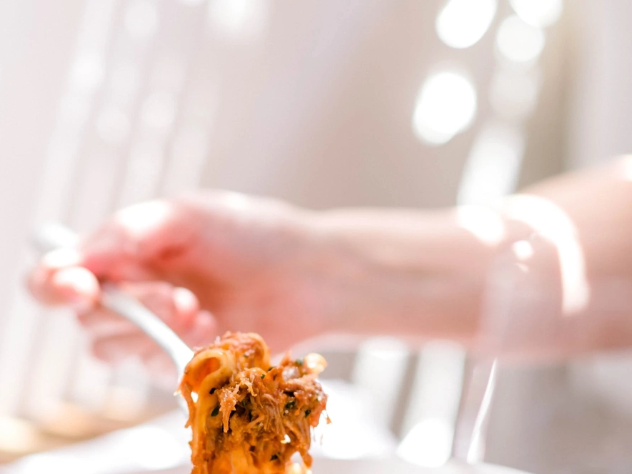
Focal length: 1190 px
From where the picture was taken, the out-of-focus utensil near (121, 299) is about 69.3 cm away.
